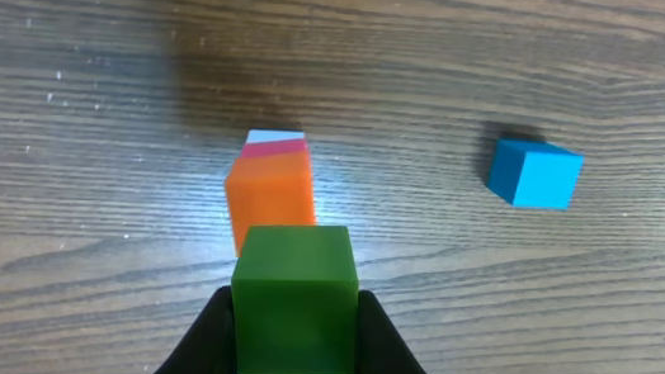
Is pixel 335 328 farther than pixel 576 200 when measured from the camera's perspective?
No

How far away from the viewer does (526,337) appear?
0.825ft

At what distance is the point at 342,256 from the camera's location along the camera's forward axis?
0.092 meters

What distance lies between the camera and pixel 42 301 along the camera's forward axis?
20.6 centimetres

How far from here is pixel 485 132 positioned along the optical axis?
8.11 inches

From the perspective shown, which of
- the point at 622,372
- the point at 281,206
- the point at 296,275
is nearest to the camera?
the point at 296,275

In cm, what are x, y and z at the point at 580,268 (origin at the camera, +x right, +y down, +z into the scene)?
(13.7, 4.5, 24.0)

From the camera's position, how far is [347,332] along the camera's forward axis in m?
0.084

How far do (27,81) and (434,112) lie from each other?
0.184 m

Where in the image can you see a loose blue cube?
[534, 171]

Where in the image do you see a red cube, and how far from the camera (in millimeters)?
(276, 150), 150 millimeters

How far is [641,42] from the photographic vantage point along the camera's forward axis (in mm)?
201

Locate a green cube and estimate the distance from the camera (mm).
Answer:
(293, 296), 82 mm

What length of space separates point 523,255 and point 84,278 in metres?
0.233

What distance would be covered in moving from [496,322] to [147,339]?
197 mm

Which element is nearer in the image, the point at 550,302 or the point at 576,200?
the point at 576,200

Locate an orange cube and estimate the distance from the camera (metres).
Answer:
(272, 197), 0.123 metres

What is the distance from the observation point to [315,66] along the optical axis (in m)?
0.186

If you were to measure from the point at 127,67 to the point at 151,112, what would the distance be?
0.070 ft

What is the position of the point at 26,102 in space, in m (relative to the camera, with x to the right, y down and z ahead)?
(-0.136, -0.038, 0.174)

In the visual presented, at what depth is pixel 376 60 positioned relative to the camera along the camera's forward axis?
7.40 inches
